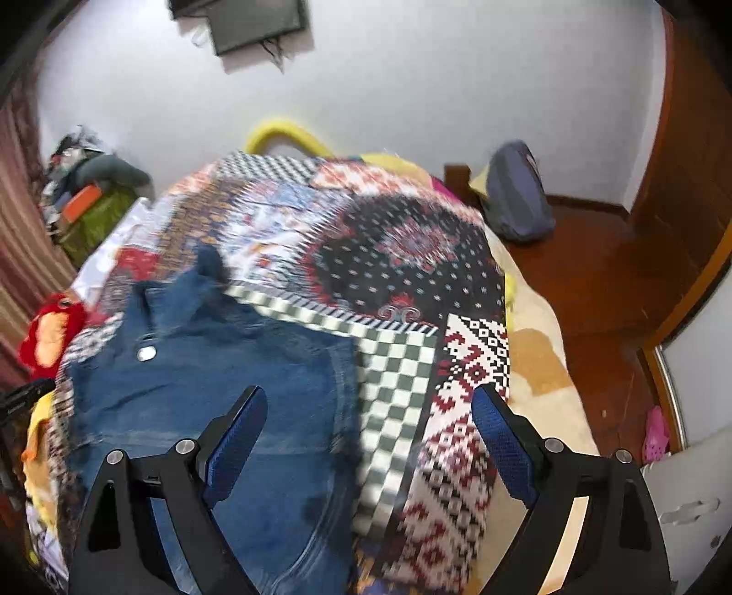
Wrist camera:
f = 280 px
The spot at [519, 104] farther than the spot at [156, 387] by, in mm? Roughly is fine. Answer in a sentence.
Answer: The spot at [519, 104] is more remote from the camera than the spot at [156, 387] by 694 millimeters.
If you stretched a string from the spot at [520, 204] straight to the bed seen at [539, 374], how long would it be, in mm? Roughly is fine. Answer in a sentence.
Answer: The bed seen at [539, 374] lies at a distance from the spot at [520, 204] of about 1119 millimeters.
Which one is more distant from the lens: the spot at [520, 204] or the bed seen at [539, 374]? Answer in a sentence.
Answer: Of the spot at [520, 204] and the bed seen at [539, 374], the one sitting further away is the spot at [520, 204].
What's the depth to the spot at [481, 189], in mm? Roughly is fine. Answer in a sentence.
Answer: Looking through the camera, the spot at [481, 189] is about 1180 millimeters away.
